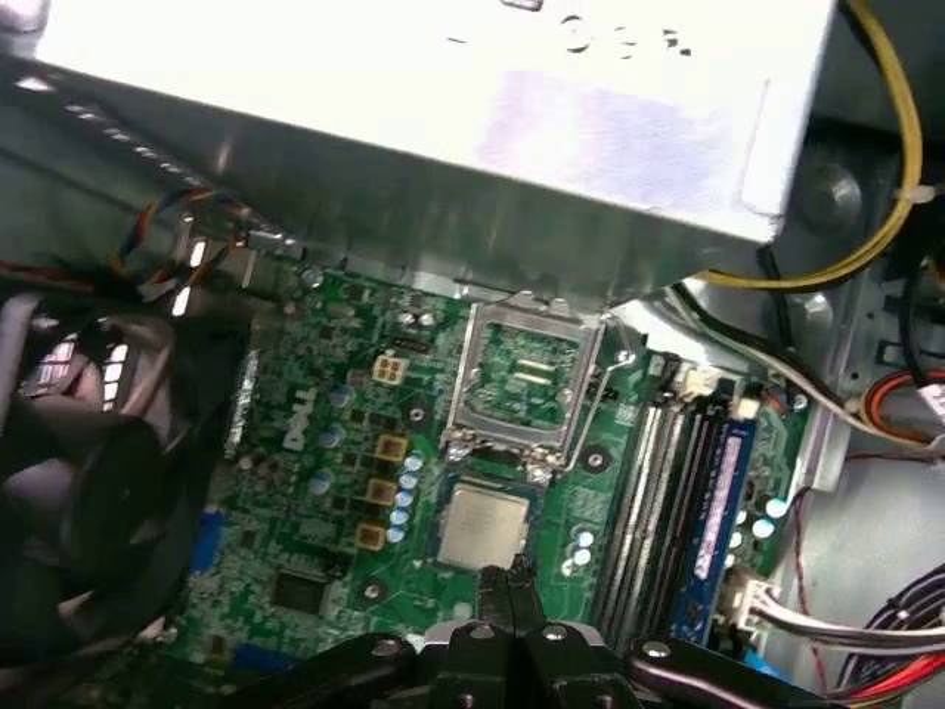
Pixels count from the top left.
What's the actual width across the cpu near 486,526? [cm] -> 3.3 centimeters
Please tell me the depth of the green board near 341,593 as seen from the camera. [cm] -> 24.0 centimeters
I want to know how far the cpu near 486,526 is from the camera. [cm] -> 23.5 centimeters
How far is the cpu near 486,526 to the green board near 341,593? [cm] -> 6.6 centimeters
